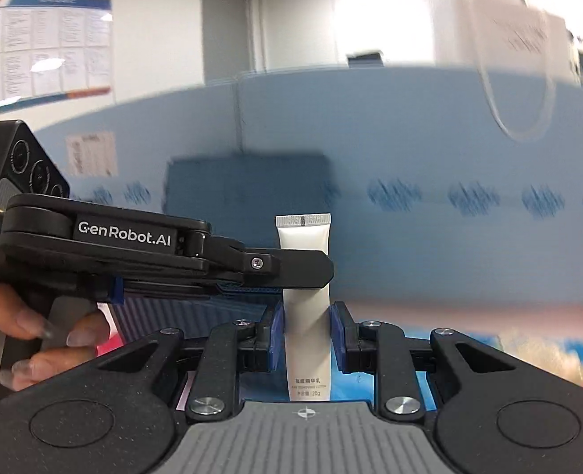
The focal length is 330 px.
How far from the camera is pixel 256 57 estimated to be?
363.3 centimetres

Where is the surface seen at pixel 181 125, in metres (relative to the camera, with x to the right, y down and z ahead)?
(-0.143, -0.143, 0.397)

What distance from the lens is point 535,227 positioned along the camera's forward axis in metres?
0.29

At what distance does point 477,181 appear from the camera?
298 mm

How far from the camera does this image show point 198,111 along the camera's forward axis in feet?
1.26

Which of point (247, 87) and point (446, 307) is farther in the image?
point (446, 307)

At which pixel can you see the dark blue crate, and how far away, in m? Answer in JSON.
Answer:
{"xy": [245, 197], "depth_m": 0.351}

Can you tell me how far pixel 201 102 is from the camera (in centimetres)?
37.9

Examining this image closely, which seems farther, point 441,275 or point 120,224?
point 441,275

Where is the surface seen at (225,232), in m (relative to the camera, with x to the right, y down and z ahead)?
(-0.072, -0.004, 0.357)

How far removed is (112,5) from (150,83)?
0.77 meters

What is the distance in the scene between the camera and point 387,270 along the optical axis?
0.37m

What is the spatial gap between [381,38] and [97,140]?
368.5cm

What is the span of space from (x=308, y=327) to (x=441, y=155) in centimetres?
24.7

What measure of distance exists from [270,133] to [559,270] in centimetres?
37.6

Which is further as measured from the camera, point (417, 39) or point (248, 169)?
point (417, 39)

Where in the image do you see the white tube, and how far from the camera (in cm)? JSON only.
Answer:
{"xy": [305, 295], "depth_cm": 13.8}

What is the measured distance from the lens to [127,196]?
467 millimetres

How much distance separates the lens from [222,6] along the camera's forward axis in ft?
9.73
